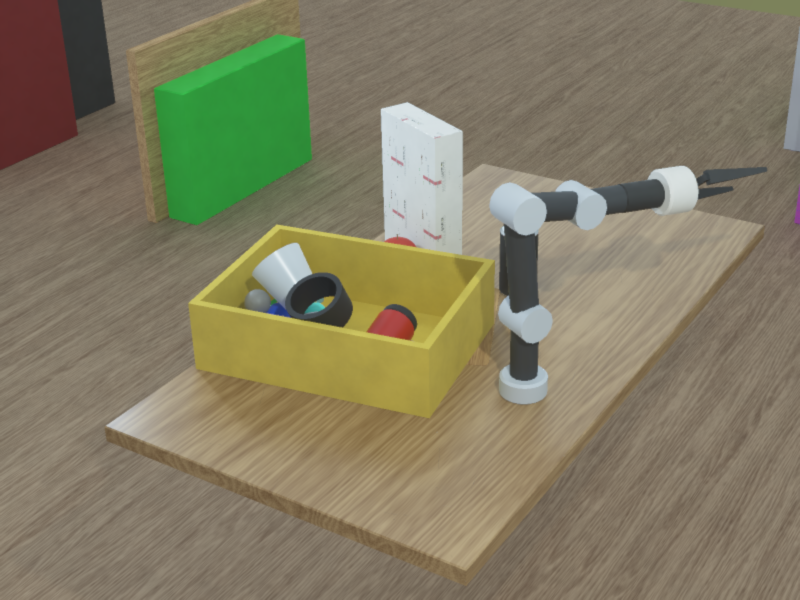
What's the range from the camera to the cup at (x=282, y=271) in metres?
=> 2.02 meters
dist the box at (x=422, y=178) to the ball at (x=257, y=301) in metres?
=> 0.39 meters
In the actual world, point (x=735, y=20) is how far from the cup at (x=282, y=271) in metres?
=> 4.68 meters
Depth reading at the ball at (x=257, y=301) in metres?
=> 2.03 meters
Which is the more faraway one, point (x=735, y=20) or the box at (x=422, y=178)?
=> point (x=735, y=20)
